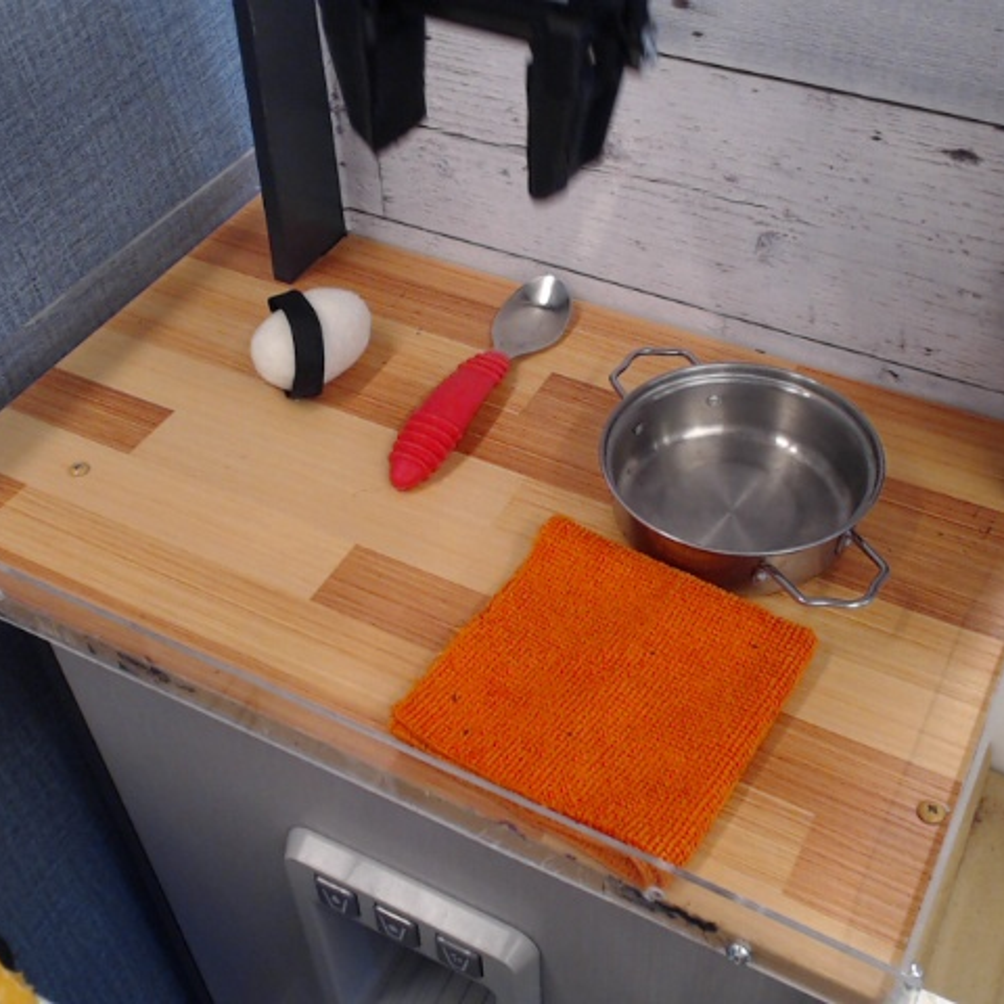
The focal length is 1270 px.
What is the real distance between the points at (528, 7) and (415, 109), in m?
0.07
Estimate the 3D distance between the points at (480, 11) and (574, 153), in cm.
4.5
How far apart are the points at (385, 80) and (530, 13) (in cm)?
5.5
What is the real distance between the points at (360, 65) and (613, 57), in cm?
7.2
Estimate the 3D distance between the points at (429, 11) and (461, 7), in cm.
1.0
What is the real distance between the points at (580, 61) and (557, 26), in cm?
1.0
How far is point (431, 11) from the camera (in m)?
0.33
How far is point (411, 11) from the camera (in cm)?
33.4
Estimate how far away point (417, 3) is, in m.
0.33
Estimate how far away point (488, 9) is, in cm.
32.2
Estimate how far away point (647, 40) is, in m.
0.31
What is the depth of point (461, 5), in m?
0.33
